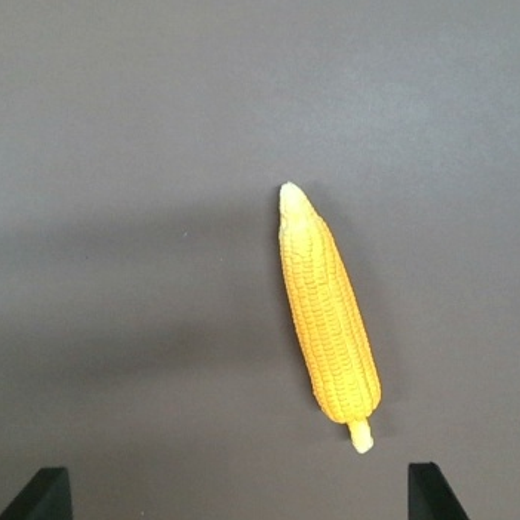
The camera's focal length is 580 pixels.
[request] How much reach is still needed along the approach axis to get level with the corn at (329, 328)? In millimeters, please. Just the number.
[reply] 247
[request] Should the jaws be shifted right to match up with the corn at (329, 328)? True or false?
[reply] true
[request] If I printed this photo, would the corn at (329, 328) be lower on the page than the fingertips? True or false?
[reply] false
